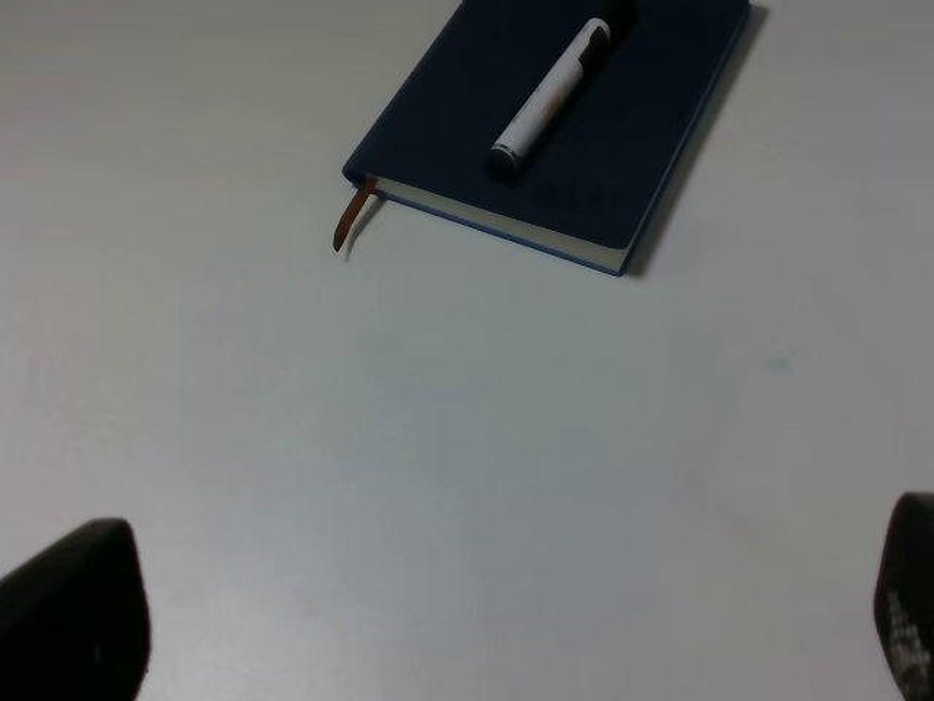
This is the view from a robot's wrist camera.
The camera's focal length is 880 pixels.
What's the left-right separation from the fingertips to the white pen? right 57 millimetres
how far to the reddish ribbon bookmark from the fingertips 341 millimetres
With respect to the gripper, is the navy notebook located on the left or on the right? right
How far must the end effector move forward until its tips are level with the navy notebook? 311 millimetres
